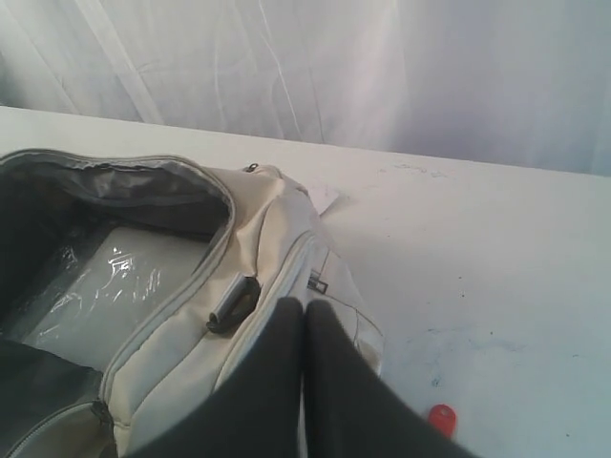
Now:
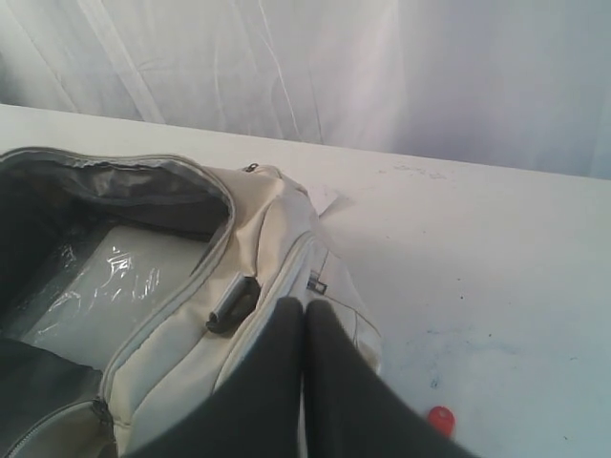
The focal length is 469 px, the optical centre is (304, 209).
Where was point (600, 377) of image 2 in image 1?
[602, 374]
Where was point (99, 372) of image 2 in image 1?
[100, 373]
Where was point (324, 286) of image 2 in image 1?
[324, 285]
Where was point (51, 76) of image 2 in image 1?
[51, 78]
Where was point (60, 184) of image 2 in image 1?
[60, 186]
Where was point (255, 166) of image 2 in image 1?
[255, 166]
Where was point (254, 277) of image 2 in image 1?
[254, 277]
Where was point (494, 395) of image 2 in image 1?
[496, 393]
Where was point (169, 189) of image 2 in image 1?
[169, 190]
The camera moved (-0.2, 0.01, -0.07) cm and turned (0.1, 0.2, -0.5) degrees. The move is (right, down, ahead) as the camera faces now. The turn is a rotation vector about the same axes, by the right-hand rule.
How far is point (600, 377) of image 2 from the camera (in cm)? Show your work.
In image 1: (602, 374)
Lens distortion: small
Without the rotation = (602, 374) rotated by (-0.1, -0.2, 0.5) degrees = (598, 377)
Disparity in x = 598 - 600 = -2 px, too small to triangulate
Estimated depth: about 41.1 cm
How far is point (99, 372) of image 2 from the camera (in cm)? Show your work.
In image 1: (100, 373)
Lens distortion: small
Without the rotation = (100, 373) rotated by (-0.1, -0.2, 0.5) degrees = (96, 372)
Disparity in x = 96 - 99 = -3 px, too small to triangulate
Estimated depth: about 42.8 cm
